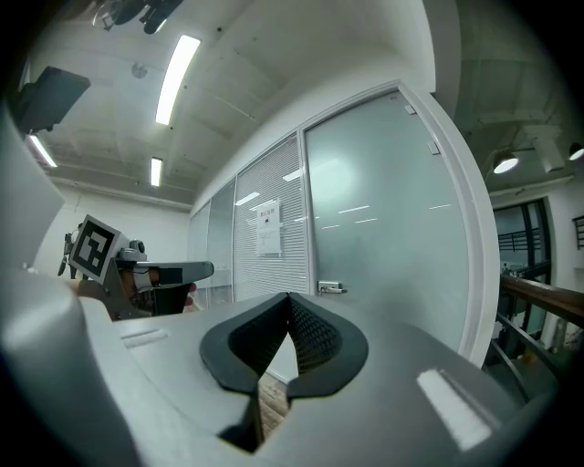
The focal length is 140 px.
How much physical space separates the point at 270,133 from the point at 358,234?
138.7cm

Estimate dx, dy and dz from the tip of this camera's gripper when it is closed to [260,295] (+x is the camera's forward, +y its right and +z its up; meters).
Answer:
(1.037, -0.290, -0.539)

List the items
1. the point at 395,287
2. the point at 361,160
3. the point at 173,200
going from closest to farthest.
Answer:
the point at 395,287
the point at 361,160
the point at 173,200

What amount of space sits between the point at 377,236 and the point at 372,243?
0.041m

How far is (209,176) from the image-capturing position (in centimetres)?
270.1

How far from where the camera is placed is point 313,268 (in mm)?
847

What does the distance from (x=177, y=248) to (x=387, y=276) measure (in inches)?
191.48

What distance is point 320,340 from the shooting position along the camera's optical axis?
0.070 metres

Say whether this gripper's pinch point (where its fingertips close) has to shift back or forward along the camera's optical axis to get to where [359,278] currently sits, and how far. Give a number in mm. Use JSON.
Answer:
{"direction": "forward", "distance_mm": 580}

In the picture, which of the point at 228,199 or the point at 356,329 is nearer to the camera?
the point at 356,329

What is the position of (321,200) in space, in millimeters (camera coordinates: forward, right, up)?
(897, 188, 194)

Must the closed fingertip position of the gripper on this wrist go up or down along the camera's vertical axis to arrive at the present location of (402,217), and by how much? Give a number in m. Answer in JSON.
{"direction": "up", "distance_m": 0.111}

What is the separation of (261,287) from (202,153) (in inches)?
129.82

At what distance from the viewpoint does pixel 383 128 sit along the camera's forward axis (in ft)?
2.106

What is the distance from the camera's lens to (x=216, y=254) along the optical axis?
6.132 feet

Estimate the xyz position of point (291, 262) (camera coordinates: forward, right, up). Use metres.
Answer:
(0.964, -0.015, -0.237)

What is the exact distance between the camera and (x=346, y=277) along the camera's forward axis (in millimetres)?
738

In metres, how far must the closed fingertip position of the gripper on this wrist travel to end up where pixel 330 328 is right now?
0.049

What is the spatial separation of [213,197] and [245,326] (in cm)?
273.2

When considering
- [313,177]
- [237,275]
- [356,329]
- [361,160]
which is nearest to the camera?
[356,329]

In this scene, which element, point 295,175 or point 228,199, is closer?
point 295,175

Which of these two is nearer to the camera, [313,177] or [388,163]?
[388,163]

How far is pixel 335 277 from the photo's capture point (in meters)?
0.782

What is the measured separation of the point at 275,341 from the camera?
0.086 m

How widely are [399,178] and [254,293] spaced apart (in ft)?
4.645

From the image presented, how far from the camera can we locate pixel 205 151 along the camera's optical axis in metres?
2.606

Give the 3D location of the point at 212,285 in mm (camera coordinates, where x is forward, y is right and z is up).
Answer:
(1931, -1313, -917)
